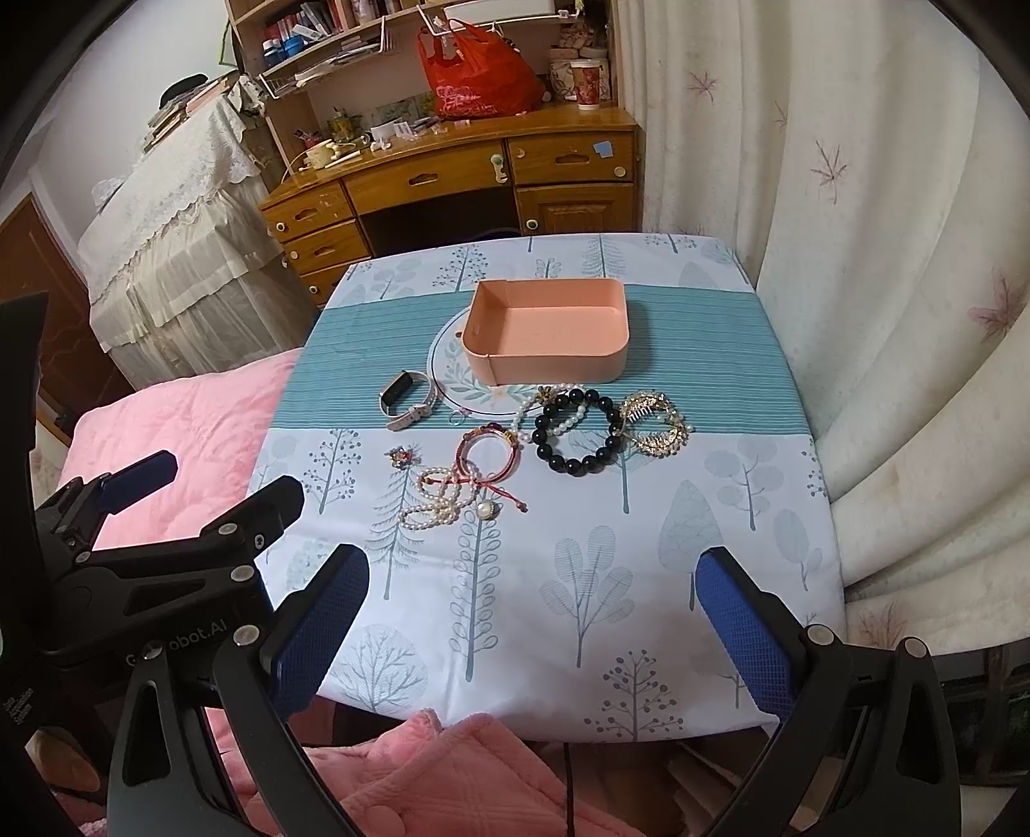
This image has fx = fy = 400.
Please state where the jewelry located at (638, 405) is relative to the camera as three numbers (x, y, z) in m, using axes x forward, y right, z down. Answer: (0.417, 0.118, -0.039)
